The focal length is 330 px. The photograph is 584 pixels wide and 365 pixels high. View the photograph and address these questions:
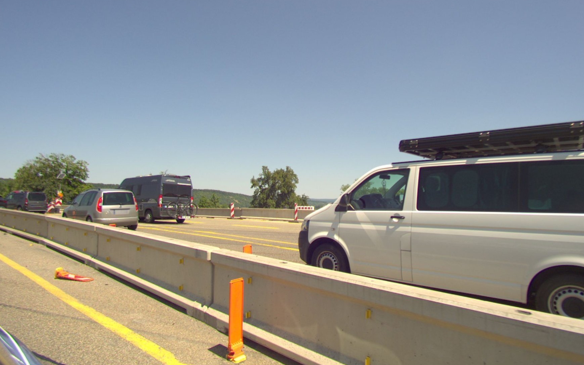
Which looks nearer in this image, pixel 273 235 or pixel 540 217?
pixel 540 217

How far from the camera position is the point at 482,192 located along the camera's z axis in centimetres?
403

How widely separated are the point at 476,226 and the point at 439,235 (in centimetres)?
42

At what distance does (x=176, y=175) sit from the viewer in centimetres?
1740

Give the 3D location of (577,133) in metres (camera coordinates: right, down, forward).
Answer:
(3.02, -0.50, 3.62)

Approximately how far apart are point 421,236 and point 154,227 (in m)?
13.5

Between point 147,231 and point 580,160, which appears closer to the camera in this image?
point 580,160

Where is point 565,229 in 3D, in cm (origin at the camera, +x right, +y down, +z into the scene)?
(278, 47, 347)

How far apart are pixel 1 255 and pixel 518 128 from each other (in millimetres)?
10334

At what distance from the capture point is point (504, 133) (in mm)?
3970

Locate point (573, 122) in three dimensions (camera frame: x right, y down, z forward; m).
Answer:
(2.94, -0.61, 3.57)

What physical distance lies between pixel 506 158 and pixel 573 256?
118cm

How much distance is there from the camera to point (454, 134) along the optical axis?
4.26 meters

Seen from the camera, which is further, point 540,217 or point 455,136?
point 455,136

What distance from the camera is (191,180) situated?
57.3ft

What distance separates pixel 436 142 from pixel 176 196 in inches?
578

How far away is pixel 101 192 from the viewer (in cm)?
1182

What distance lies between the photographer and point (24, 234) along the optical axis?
10.3 meters

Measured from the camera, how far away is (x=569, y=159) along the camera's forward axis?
11.7 feet

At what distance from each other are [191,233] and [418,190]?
10038 mm

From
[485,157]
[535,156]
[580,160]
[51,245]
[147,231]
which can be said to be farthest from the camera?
[147,231]

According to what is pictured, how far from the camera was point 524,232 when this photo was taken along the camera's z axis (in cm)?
366

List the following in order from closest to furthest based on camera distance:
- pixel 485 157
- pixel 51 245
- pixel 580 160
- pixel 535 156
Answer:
pixel 580 160 < pixel 535 156 < pixel 485 157 < pixel 51 245
